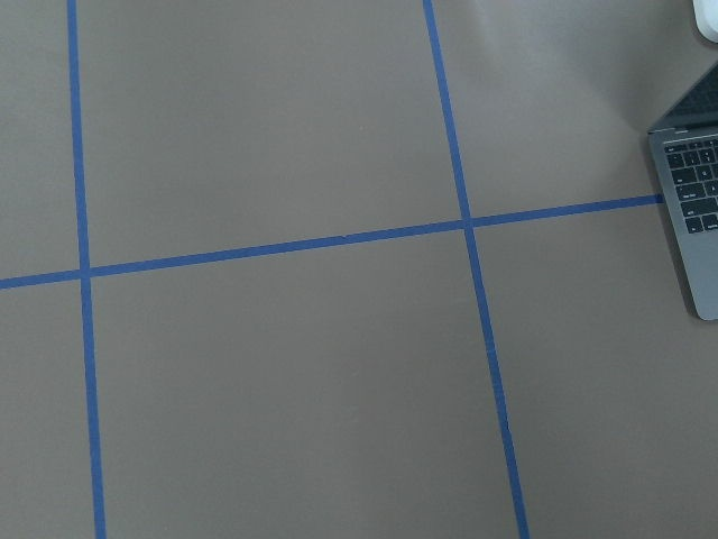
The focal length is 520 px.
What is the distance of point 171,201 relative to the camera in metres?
0.55

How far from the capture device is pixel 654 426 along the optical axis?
0.53 m

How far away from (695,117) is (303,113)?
426mm

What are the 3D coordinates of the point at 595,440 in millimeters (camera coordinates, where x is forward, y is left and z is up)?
(529, -240, -172)

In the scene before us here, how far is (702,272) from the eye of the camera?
0.56 m

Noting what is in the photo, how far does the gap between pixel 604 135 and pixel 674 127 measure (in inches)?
3.07

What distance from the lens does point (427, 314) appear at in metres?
0.54

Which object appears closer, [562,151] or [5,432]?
[5,432]

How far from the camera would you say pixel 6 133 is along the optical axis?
55.8 cm

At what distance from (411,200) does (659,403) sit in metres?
0.33

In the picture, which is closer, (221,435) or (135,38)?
(221,435)

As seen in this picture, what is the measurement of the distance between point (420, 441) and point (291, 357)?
0.15 metres

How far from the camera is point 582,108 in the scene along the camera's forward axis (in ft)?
1.94

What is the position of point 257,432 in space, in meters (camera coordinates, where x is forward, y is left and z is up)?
(0.517, 0.101, -0.160)

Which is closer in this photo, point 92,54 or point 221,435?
point 221,435

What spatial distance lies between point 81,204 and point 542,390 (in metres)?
0.52

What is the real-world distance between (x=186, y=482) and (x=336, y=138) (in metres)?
0.38

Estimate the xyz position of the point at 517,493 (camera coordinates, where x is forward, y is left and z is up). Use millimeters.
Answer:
(517, -158, -220)

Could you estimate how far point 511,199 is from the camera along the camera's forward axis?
0.57m

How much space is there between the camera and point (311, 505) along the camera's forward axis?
0.51 meters

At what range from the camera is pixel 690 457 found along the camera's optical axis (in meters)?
0.53
